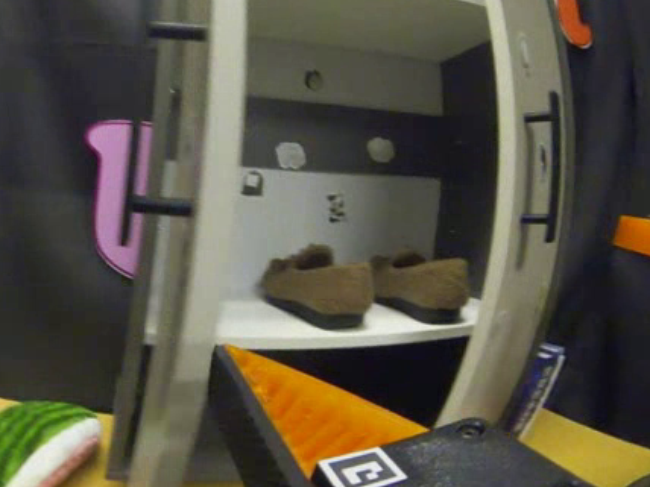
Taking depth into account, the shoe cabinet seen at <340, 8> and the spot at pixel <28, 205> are 61.7 centimetres apart.
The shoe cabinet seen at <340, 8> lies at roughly 58.2 centimetres from the camera.
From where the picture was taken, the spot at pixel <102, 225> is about 76.2 centimetres away.
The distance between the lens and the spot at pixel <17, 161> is 67.4 centimetres.
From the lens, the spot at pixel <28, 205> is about 70.1 centimetres away.
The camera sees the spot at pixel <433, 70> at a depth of 81.5 centimetres.
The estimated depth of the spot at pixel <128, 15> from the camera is 68.4 centimetres.
